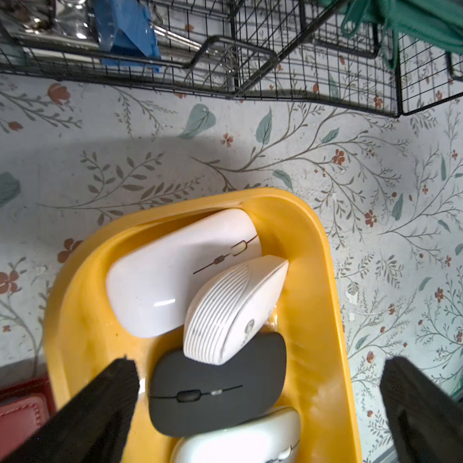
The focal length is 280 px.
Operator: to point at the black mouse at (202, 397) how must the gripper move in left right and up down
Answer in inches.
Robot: 1.4 left / 4.0 down
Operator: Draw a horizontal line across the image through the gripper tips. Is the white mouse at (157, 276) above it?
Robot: yes
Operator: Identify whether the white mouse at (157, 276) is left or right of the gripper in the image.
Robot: left
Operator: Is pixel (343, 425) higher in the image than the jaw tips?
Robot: no
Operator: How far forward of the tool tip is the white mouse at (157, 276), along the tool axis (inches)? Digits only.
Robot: 3.1
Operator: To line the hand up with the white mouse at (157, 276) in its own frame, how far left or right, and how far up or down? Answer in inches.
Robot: 2.4 left / 1.0 down
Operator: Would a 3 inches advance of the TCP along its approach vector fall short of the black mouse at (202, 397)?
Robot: no
